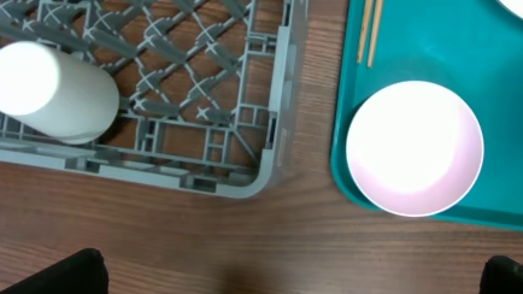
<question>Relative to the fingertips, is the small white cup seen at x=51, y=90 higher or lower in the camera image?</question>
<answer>Higher</answer>
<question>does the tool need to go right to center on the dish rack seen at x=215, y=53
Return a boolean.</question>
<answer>False</answer>
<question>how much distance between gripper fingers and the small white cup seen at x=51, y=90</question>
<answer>264 mm</answer>
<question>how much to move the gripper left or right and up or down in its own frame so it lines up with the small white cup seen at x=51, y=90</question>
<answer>Left by 176 mm, then down by 24 mm</answer>
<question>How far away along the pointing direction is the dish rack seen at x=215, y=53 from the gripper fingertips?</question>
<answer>236 mm</answer>
